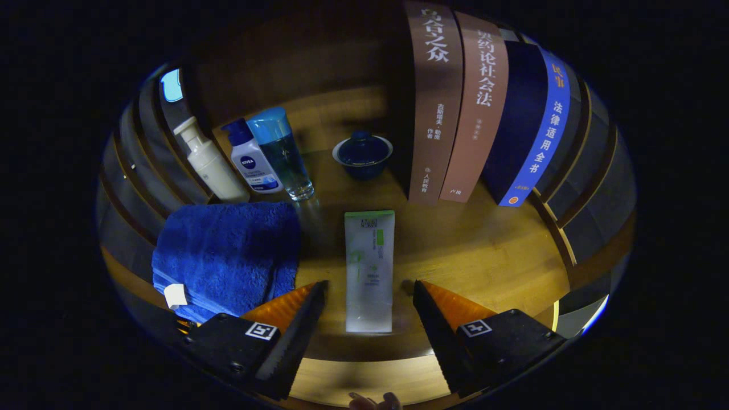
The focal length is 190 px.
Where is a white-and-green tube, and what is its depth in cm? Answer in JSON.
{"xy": [368, 267], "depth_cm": 17.0}
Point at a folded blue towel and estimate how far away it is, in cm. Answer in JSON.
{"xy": [228, 250], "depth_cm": 12.3}
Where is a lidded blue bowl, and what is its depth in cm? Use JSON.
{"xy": [362, 154], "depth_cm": 20.4}
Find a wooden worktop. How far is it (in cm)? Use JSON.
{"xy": [484, 250], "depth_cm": 16.5}
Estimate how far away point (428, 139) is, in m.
0.135
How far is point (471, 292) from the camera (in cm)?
14.0
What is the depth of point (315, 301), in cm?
11.7
